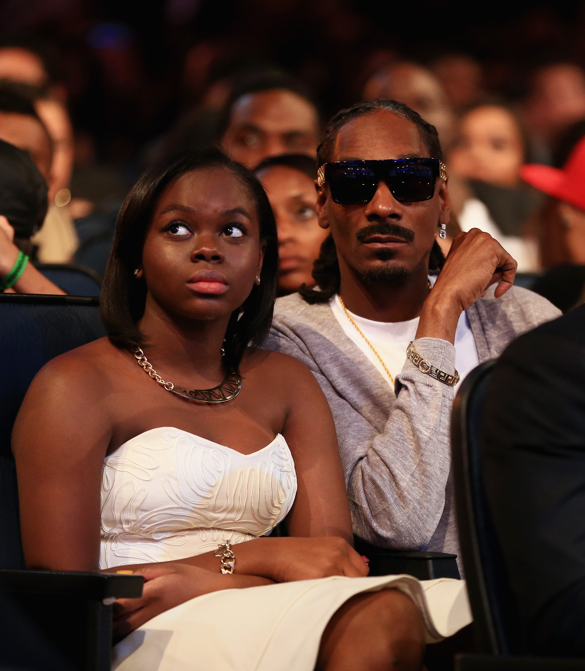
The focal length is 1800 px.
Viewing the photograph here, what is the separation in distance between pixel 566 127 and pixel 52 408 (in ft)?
17.4

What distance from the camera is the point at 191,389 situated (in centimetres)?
369

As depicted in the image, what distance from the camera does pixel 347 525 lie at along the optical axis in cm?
367

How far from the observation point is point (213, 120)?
29.6ft

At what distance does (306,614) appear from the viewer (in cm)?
293

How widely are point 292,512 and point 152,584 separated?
0.70 m

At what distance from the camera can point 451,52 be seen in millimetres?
14672

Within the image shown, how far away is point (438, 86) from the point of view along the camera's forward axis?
11383 mm

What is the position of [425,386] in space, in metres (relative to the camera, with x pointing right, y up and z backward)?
(0.29, -0.11, -3.94)

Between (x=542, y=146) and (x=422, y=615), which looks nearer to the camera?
(x=422, y=615)

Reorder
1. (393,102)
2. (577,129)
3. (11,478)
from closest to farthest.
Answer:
(11,478), (393,102), (577,129)

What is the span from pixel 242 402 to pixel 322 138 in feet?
3.77

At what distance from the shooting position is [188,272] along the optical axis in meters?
3.57

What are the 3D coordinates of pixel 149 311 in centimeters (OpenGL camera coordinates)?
(-30, 5, -375)

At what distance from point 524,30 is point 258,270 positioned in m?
12.6

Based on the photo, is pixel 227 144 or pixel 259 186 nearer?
pixel 259 186

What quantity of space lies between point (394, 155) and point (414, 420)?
785mm

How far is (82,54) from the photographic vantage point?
47.9ft

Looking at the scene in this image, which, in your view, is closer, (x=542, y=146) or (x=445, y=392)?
(x=445, y=392)

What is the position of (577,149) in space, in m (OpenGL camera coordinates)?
(1.16, 0.76, -7.32)

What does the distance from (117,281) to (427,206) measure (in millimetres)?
974

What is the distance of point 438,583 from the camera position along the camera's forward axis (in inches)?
132

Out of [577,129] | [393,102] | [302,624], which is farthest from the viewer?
[577,129]
